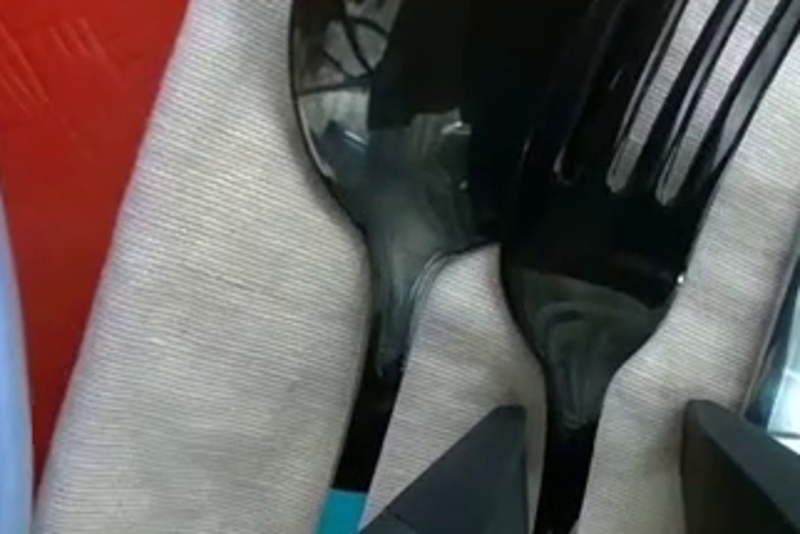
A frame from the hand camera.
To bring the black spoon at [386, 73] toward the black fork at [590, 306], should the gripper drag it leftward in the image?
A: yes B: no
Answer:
B
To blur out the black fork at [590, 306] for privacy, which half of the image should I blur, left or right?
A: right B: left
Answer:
A
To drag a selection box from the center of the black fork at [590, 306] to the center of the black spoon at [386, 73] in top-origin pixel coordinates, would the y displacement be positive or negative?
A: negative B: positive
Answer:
A
